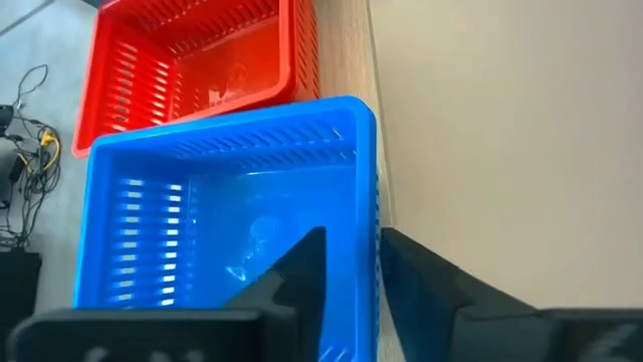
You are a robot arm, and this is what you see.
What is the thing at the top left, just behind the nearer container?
It's a red plastic basket with slotted sides.
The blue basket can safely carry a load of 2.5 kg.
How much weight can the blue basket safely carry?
2.5 kg
From where this photo was taken, how far away is point (x=515, y=210) in centimetres?
29.2 cm
As seen in the photo, which lies farther from the camera: point (x=19, y=282) or the red basket near (x=191, y=50)?
Point (x=19, y=282)
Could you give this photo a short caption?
A robot gripper reaches over the edge of an empty blue plastic basket beside a red one.
For this image, is point (x=426, y=149) less than 60 cm away from the camera? True or false?
True
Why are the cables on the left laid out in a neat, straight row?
They aren't in a neat row; the cables are in a messy tangle.
